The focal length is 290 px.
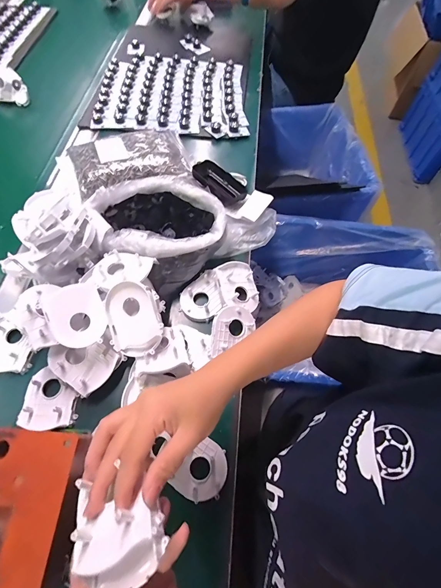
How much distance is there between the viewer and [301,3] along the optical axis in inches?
40.48

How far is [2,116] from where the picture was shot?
27.46 inches

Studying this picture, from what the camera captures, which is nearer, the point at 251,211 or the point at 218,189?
the point at 251,211

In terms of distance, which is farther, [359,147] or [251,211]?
[359,147]

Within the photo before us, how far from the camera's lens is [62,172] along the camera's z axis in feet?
1.815

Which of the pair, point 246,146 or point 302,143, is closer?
point 246,146

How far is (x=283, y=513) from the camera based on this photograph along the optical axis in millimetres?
269

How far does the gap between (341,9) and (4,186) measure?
118.0cm

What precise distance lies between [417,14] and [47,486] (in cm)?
246.0

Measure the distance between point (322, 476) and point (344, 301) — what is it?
0.171 metres

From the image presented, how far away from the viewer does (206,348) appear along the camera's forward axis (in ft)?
1.339

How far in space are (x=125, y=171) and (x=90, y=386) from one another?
364 mm

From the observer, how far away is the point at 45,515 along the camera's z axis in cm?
28.6

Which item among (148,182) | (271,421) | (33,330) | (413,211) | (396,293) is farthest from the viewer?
(413,211)

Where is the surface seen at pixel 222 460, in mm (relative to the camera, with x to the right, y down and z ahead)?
(3, 200, 349)

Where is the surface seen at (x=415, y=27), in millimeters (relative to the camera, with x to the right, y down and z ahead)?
(1101, -1508, 1640)

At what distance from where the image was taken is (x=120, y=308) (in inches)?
14.40

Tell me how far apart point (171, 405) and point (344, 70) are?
53.85 inches

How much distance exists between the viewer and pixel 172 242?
410 millimetres

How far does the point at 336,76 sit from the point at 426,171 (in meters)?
0.703

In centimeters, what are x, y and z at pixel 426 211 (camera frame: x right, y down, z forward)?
(116.3, -46.7, 164.1)

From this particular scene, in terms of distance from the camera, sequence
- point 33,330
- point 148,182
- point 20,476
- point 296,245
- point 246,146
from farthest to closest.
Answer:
point 296,245, point 246,146, point 148,182, point 33,330, point 20,476

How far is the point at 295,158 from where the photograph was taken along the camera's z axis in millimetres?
1122
